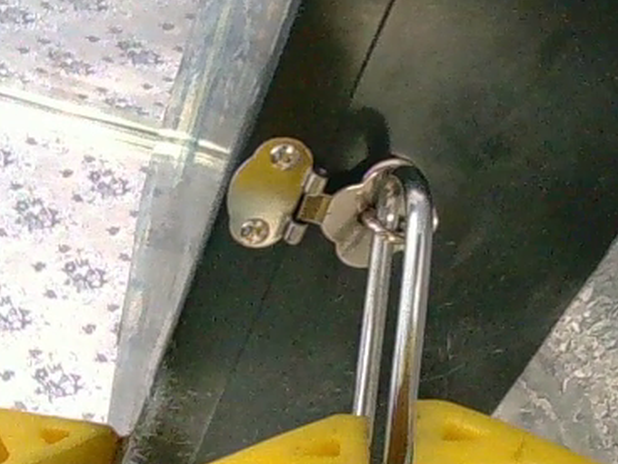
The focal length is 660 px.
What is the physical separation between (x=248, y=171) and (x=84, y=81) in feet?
2.342

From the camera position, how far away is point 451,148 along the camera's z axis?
113 mm

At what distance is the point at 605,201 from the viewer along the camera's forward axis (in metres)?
0.125

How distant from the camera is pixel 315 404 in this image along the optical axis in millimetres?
150

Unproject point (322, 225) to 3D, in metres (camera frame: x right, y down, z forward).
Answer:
(0.003, -0.001, 0.115)

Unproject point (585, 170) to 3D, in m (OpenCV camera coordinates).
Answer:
(0.053, -0.012, 0.121)

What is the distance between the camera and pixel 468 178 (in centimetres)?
11.8

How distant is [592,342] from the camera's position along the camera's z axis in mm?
141

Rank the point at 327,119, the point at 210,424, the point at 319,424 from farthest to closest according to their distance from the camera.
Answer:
1. the point at 210,424
2. the point at 327,119
3. the point at 319,424

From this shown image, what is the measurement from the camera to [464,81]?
10.6cm

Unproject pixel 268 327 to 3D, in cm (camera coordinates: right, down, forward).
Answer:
(-0.8, 1.9, 13.4)

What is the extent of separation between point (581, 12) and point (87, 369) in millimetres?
707

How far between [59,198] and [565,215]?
72.2 centimetres

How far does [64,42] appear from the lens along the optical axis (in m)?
0.701

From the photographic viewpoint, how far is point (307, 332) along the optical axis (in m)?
0.136

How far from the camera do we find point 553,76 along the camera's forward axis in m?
0.108

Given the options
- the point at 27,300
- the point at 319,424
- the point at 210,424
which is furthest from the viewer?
the point at 27,300

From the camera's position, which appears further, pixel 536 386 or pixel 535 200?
pixel 536 386

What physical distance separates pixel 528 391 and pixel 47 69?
0.718 meters

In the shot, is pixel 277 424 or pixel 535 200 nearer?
pixel 535 200

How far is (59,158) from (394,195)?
74.2cm

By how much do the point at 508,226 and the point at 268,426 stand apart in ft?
0.236
